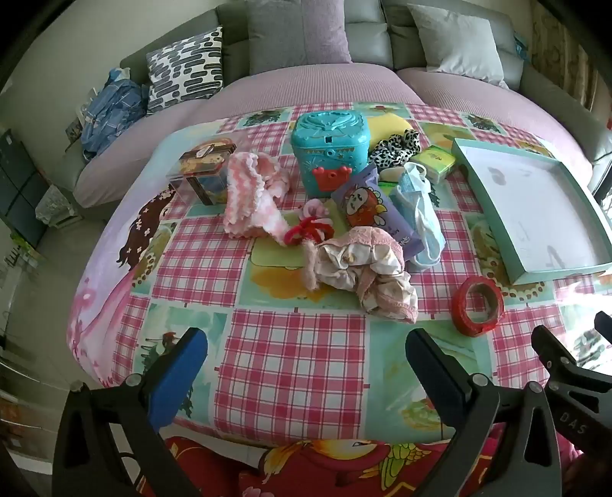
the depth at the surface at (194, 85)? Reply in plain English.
Along the camera's viewing axis, the surface at (194, 85) is 70.3 cm out.
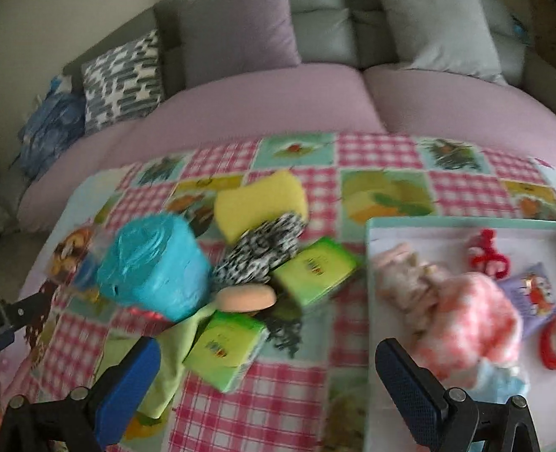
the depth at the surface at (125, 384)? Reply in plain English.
Along the camera's viewing axis, the surface at (125, 384) is 6.6 cm out.
